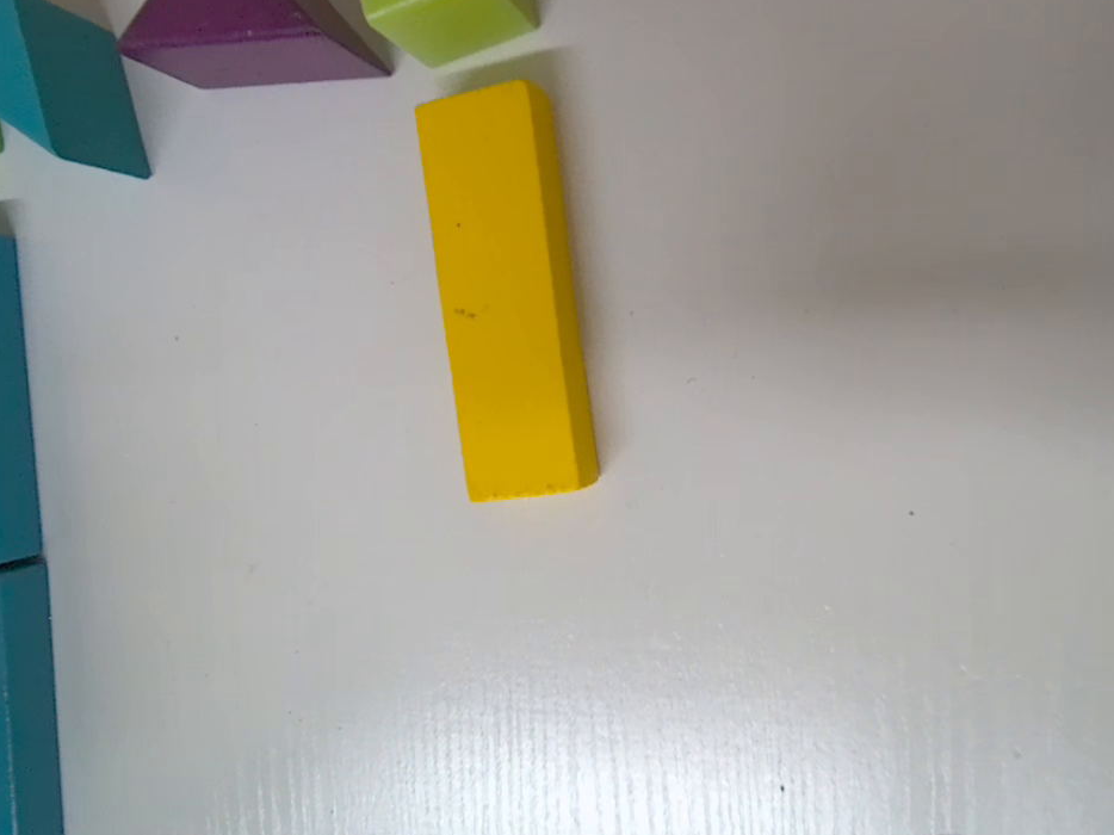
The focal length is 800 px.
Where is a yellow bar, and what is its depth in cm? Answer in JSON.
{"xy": [486, 136], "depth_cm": 18.8}
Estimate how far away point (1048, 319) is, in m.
0.177
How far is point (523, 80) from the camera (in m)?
0.184
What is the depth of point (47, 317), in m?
0.238
